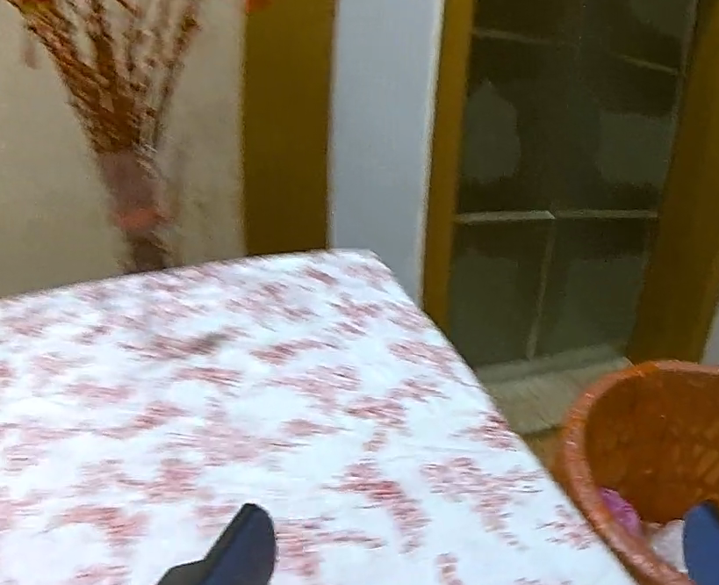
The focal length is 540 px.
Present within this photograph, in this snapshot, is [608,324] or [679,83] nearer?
[679,83]

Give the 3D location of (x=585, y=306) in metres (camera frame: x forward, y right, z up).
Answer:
(1.721, 0.761, -0.039)

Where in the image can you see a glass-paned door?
(573,99)

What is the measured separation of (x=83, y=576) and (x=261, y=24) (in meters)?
0.867

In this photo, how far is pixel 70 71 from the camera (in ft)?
1.703

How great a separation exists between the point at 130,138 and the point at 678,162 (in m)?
1.599

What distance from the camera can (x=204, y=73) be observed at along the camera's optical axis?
86.8 cm

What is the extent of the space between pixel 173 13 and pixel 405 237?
26.57 inches

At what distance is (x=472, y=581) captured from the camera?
23.0cm

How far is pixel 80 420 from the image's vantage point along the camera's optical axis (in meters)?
0.352

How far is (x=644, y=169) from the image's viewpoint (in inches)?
61.09

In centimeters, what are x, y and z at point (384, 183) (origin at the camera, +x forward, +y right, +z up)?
(104.8, 4.5, 21.4)

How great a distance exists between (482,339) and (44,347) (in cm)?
138.8

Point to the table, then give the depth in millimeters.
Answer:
(90,424), 347 millimeters

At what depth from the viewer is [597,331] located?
1.783 metres

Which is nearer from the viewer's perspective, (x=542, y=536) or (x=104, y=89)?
(x=542, y=536)

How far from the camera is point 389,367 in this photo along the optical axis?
1.356 feet

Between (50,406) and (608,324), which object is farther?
(608,324)

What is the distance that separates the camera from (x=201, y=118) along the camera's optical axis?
35.48 inches
